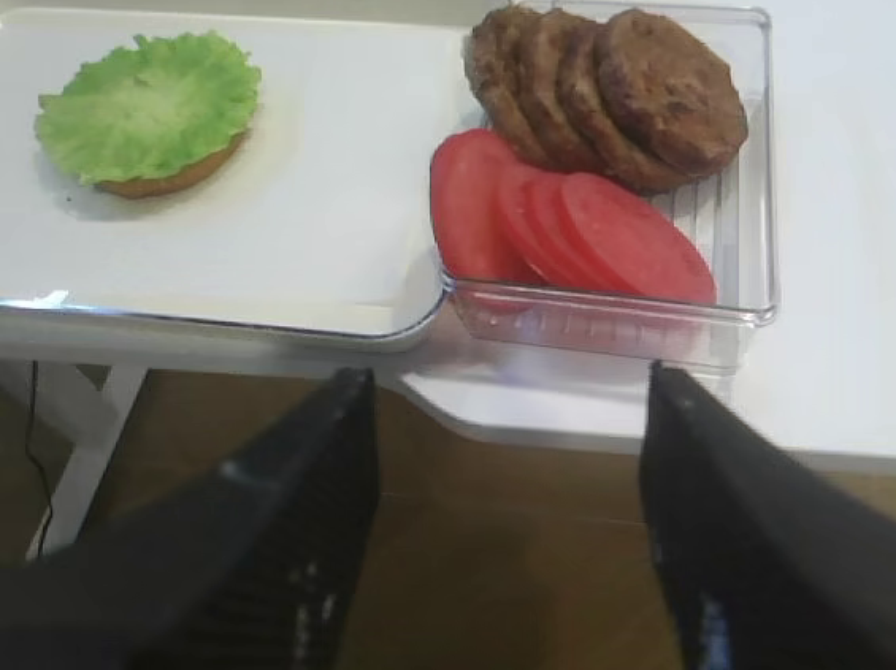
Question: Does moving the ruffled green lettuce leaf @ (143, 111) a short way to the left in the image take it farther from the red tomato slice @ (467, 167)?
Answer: yes

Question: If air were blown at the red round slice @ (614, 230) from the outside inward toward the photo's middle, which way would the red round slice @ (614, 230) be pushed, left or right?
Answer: left

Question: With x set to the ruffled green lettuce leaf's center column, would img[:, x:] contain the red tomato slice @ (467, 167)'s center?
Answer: yes

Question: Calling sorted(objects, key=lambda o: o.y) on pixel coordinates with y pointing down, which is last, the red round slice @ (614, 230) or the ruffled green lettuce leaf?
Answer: the red round slice

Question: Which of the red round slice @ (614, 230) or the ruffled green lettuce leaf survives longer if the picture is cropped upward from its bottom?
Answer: the ruffled green lettuce leaf

